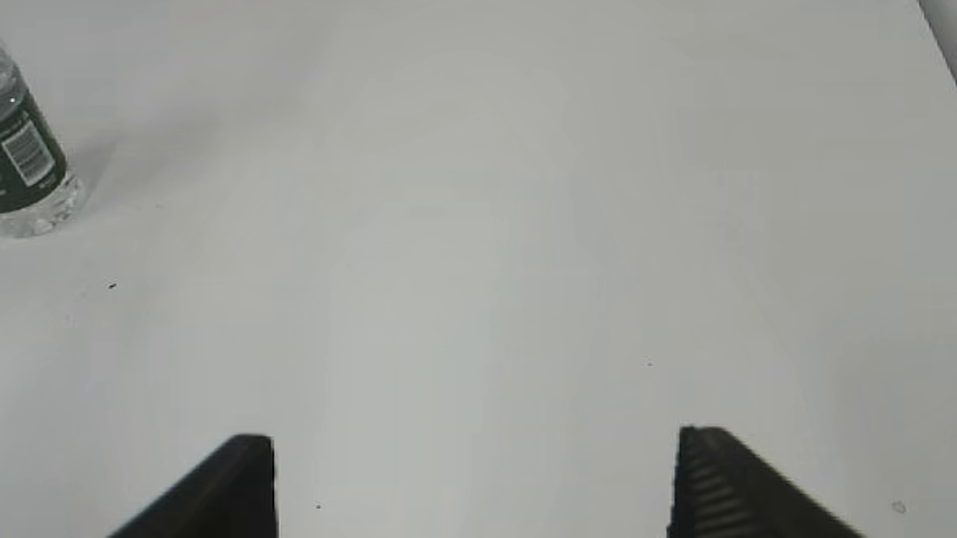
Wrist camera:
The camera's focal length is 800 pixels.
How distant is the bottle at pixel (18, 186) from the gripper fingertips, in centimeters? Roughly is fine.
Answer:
The fingertips are 41 centimeters from the bottle at pixel (18, 186).
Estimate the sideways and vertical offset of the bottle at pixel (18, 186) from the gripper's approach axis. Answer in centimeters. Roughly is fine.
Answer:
To center the bottle at pixel (18, 186) on the tool axis, the gripper moves 24 centimeters left and 4 centimeters down.
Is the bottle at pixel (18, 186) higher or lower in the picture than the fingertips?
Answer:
The bottle at pixel (18, 186) is higher in the picture.
